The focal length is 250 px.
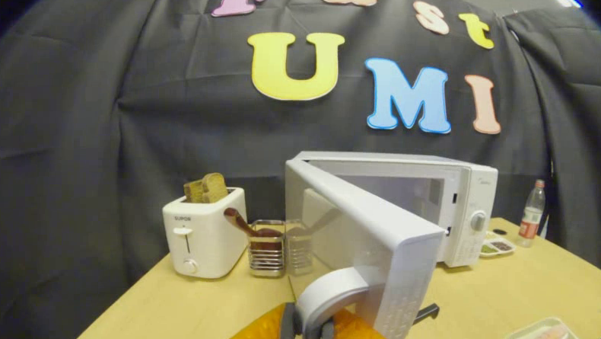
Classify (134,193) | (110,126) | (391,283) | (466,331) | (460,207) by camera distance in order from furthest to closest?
(134,193), (110,126), (460,207), (466,331), (391,283)

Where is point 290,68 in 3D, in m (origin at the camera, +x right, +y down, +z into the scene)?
(-0.036, -0.431, 0.839)

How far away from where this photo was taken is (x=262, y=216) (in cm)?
84.4

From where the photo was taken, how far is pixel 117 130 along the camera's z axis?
690 mm

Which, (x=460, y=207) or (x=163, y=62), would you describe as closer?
(x=460, y=207)

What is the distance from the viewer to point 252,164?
834 millimetres

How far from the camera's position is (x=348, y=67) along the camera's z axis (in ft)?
2.80

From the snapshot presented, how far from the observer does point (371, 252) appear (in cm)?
11.9

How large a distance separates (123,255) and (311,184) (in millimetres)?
847

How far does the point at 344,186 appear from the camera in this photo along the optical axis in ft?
0.73

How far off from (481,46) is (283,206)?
54.48 inches

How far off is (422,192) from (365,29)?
0.81 m

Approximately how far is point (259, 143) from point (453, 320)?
79.2 cm

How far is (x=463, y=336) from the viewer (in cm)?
23.5

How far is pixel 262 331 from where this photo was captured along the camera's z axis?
9.2 centimetres

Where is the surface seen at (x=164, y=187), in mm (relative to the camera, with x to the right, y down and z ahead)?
(-500, 64, 794)

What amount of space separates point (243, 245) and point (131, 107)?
2.326 ft

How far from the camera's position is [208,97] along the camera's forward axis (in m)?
0.79

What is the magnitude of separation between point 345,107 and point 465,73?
2.199 ft

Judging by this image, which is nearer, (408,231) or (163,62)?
(408,231)

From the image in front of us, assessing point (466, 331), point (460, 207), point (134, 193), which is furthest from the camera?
point (134, 193)

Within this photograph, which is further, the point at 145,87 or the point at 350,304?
the point at 145,87

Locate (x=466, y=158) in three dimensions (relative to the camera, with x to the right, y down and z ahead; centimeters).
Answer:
(73.4, -7.5, 89.9)
